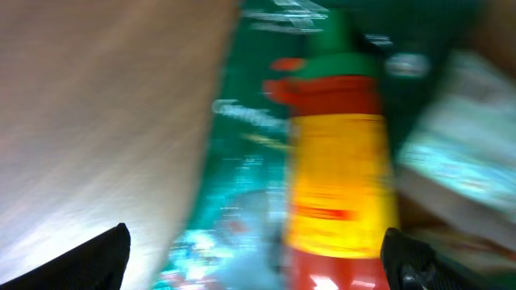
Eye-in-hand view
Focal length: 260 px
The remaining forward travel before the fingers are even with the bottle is 0.035 metres.
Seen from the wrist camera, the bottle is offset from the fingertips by 0.044 metres to the right.
